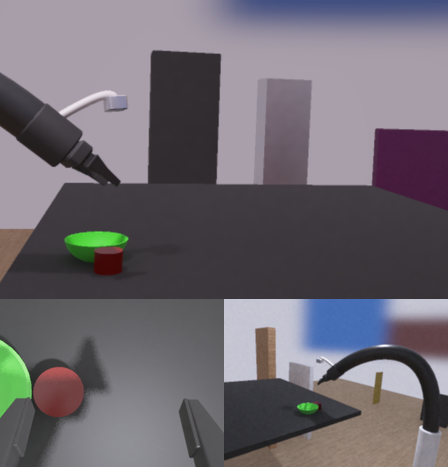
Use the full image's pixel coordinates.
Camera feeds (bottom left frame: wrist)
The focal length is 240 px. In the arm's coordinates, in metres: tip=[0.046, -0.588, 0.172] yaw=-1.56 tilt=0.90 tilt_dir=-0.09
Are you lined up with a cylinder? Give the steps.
Cylinder: pixel (58, 392)
Where the gripper would land if lowered straight down: (88, 394)
Gap right in the picture: about -0.031 m
Gap up in the picture: about 0.002 m
Picture right, in the arm's axes = (cos(yaw), sin(yaw)) = (cos(-1.56), sin(-1.56)) = (0.011, -1.000)
Picture up, in the arm's axes = (-sin(yaw), cos(yaw)) = (1.000, 0.011)
Move = gap right * picture right + gap up * picture up = -0.031 * (0.011, -1.000) + 0.002 * (1.000, 0.011) = (0.002, 0.031) m
Target = tip + move = (0.046, -0.588) + (0.002, 0.031) = (0.048, -0.557) m
Length of the move = sqrt(0.002^2 + 0.031^2) = 0.031 m
Lined up (within 0.02 m)? 0.031 >= 0.02, so no
